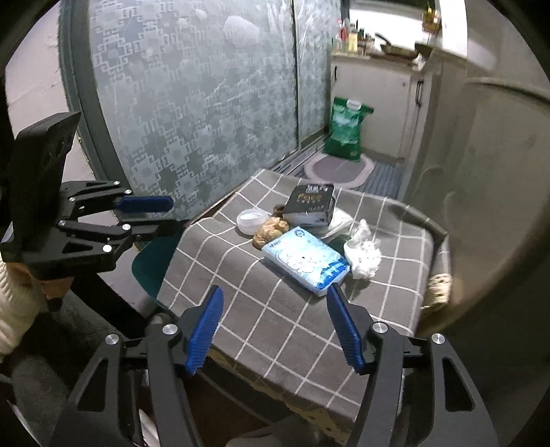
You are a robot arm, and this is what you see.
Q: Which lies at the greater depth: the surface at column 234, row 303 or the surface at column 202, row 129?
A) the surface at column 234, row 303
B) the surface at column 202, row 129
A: B
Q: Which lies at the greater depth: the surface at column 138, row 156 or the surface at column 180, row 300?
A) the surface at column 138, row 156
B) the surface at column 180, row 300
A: A
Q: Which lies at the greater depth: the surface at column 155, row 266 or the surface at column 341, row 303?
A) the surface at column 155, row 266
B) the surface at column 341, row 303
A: A
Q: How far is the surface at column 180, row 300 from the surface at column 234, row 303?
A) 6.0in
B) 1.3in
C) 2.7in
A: C
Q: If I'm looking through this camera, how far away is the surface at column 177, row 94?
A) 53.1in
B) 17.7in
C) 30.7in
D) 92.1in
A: B
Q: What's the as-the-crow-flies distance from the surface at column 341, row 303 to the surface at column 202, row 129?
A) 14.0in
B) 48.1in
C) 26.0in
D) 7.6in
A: C
